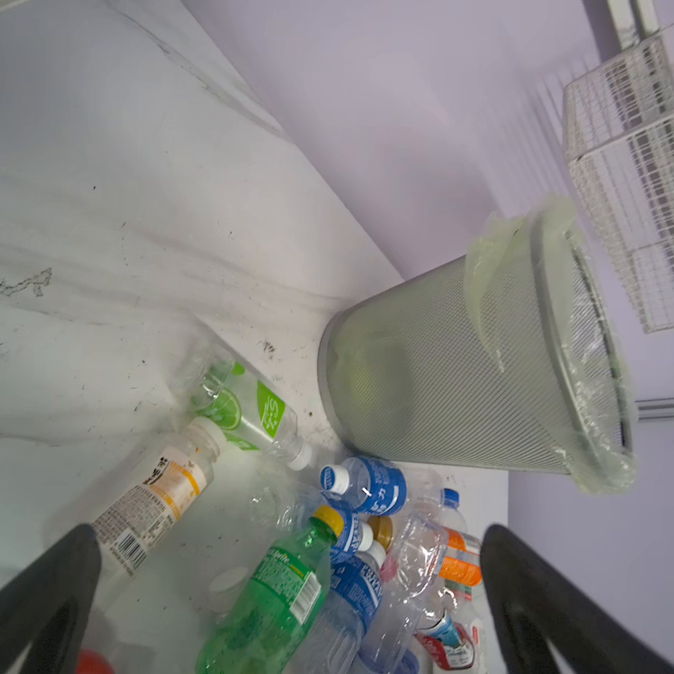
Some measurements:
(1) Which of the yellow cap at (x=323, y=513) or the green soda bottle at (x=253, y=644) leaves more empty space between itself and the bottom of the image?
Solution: the yellow cap
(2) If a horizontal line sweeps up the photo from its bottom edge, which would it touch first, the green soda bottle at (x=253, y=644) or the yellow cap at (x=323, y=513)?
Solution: the green soda bottle
